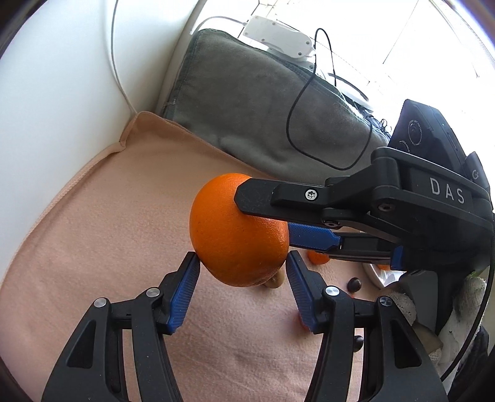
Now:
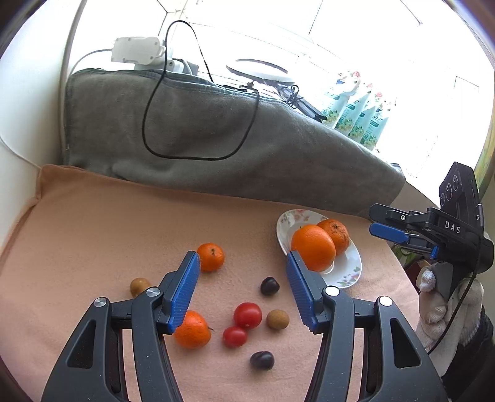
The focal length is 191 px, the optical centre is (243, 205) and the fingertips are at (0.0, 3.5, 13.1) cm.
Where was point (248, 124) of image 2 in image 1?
[363, 146]
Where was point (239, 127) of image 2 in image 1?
[353, 146]
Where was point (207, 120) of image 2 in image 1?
[336, 132]
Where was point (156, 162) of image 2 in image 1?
[277, 151]
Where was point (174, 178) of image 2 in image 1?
[289, 172]
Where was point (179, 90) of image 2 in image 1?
[326, 97]
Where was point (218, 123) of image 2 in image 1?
[341, 137]
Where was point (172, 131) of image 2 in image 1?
[303, 129]
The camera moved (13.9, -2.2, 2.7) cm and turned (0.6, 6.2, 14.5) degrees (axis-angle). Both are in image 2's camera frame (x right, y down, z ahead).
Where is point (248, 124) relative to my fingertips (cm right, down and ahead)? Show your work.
Same point in image 1: (363, 146)
Lens distortion: too large to triangulate
Estimated depth: about 27.3 cm
Right of the camera: about 0.7 cm
Down from the camera: about -12.5 cm
Offset = (right, down, depth) - fingertips = (0.7, -12.5, 27.3) - (0.0, 3.5, 13.1) = (0.7, -16.0, 14.2) cm
Between the fingers? no
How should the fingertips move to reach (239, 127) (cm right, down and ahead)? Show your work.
Same point in image 1: (353, 146)
Lens distortion: too large to triangulate
Estimated depth: about 27.4 cm
Right of the camera: about -0.7 cm
Down from the camera: about -11.9 cm
Offset = (right, down, depth) - fingertips = (-0.7, -11.9, 27.4) - (0.0, 3.5, 13.1) = (-0.7, -15.4, 14.3) cm
Between the fingers? no
